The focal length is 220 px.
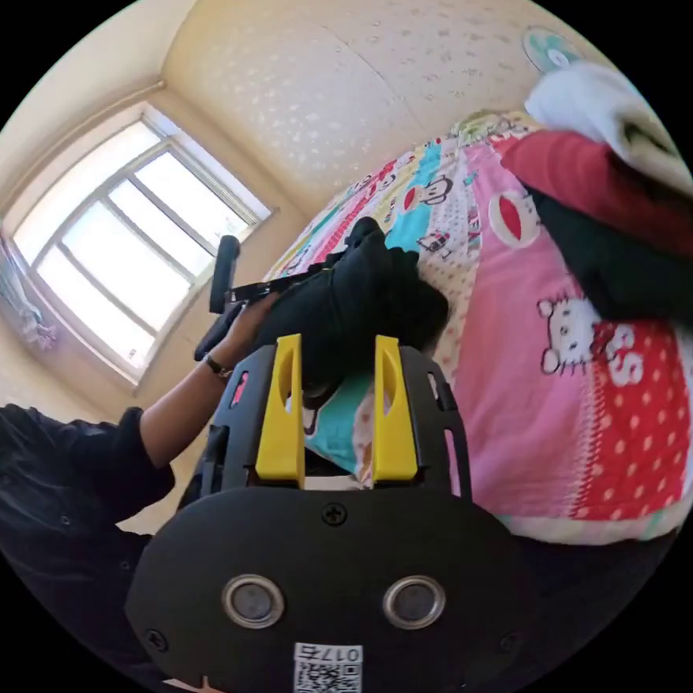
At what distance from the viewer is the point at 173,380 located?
128.5cm

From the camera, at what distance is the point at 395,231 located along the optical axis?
0.51 m

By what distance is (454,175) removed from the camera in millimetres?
527

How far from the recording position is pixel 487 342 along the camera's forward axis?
7.78 inches

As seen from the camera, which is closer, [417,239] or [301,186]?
[417,239]

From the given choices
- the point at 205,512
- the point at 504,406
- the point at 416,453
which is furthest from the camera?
the point at 504,406

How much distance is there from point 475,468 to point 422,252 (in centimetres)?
35.9

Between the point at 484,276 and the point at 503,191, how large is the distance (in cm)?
29.4

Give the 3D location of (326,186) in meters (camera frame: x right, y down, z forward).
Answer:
(-0.166, -1.444, 1.693)

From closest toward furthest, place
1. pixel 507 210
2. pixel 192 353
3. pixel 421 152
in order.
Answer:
pixel 507 210 < pixel 421 152 < pixel 192 353

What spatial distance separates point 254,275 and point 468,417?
1857mm

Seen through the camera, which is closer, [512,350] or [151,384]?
[512,350]

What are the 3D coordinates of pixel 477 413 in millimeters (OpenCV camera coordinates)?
(112, 57, 167)

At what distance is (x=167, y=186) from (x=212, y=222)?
63.8 cm

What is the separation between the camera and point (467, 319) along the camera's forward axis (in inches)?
9.13

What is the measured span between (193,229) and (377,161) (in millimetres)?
1663

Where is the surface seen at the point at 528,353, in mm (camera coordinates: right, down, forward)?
(163, 7, 160)

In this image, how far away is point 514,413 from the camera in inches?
5.65

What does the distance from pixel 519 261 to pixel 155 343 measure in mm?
1965

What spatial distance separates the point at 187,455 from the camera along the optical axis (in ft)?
4.34

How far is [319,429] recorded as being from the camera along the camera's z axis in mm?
286

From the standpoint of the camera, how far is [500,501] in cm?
11.6
